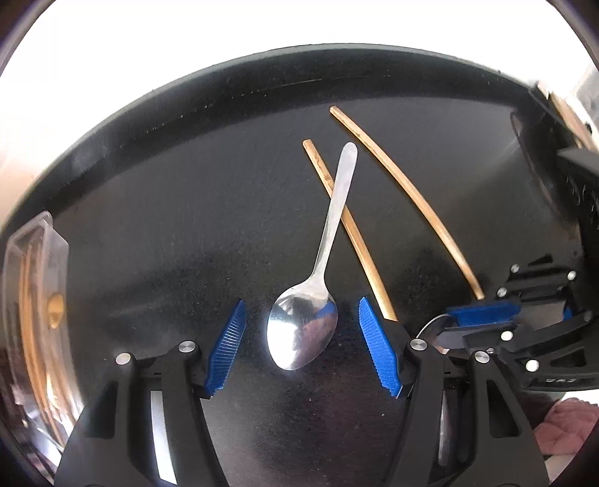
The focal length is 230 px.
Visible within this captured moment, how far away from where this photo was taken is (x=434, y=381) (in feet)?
0.200

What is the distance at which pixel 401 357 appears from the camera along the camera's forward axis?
0.077m

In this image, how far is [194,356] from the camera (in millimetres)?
70

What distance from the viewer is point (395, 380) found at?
70mm

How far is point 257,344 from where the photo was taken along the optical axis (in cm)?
16.6

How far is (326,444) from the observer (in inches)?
5.55

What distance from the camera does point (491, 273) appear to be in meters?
0.173

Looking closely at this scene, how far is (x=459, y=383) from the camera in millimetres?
61

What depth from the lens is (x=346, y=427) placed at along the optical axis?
14.5 centimetres
